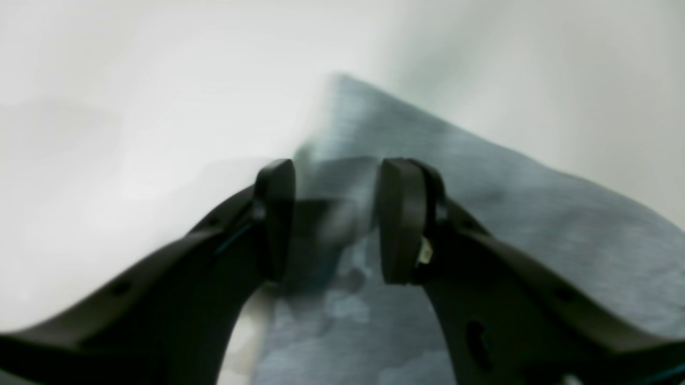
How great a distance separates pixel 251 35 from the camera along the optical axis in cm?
11.4

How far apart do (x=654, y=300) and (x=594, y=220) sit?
0.291 feet

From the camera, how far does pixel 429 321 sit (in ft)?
0.494

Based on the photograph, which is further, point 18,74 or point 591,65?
point 591,65

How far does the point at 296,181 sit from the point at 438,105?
7.6 cm

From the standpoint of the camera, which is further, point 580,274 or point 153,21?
point 580,274

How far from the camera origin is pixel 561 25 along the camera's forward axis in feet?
0.496

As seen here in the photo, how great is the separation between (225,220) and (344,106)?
0.072 meters

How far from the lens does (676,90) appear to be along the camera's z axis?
0.592 ft

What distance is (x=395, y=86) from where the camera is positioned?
0.432 ft

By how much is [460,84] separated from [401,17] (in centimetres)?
4.1

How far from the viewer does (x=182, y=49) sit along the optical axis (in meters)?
0.108

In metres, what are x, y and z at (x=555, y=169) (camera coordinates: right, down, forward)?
(0.115, -0.014, 0.161)

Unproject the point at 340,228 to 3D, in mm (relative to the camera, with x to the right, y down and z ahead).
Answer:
(-4, 15, 134)

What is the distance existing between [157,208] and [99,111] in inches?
1.57

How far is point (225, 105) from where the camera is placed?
0.115m

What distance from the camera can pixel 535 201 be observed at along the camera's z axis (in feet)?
0.523

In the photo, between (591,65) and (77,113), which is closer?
(77,113)

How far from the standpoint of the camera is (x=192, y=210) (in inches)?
4.61

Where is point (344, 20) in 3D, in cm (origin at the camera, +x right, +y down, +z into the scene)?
(-0.2, -7.4, 12.2)

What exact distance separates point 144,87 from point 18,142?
0.046m
